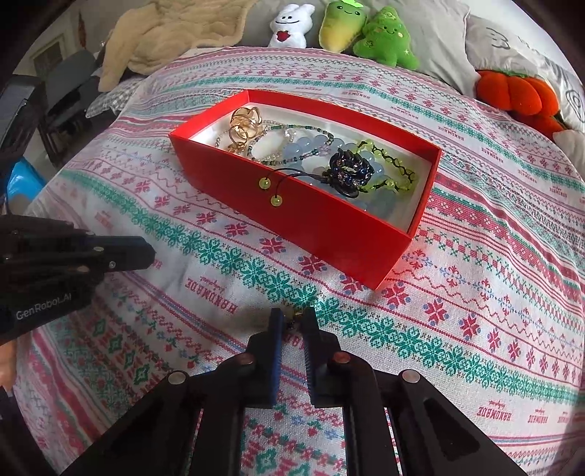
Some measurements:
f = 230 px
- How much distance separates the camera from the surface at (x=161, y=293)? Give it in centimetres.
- 13.1 centimetres
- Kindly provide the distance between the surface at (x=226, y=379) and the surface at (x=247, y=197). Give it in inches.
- 4.2 inches
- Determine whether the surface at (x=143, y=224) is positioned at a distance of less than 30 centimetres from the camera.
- yes
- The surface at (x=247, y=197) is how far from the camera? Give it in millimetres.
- 137 millimetres
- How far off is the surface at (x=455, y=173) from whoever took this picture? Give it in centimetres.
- 17.1 centimetres
